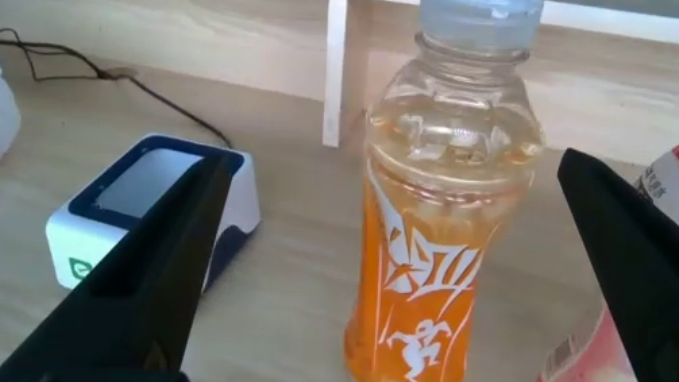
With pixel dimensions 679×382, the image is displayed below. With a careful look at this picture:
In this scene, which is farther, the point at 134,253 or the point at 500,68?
the point at 500,68

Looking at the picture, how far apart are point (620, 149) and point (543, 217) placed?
0.501 feet

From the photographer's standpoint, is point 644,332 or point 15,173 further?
point 15,173

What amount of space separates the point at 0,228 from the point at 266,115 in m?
0.27

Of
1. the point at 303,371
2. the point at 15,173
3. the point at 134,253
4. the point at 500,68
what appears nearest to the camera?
the point at 134,253

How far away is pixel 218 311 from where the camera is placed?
29.9 centimetres

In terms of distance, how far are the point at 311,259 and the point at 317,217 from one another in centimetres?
5.0

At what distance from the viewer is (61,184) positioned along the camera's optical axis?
0.41 meters

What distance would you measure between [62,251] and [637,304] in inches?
12.08

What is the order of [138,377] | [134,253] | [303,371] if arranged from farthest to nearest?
[303,371]
[134,253]
[138,377]

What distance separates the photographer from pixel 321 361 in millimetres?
271

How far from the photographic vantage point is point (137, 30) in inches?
23.63

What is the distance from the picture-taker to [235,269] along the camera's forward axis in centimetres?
32.9

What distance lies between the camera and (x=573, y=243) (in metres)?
0.36

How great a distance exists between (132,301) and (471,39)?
0.363ft

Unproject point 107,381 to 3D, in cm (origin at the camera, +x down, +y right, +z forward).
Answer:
(2.6, -3.2, 6.3)

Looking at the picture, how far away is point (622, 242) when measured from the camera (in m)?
0.09

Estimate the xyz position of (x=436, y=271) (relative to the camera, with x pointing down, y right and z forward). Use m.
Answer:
(0.032, 0.039, 0.174)

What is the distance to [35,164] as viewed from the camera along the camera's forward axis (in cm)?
43.0

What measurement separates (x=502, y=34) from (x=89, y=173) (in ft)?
1.33

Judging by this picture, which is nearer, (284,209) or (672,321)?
(672,321)

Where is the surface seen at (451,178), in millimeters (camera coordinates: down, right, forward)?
(-4, 37, 145)

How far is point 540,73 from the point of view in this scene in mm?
439
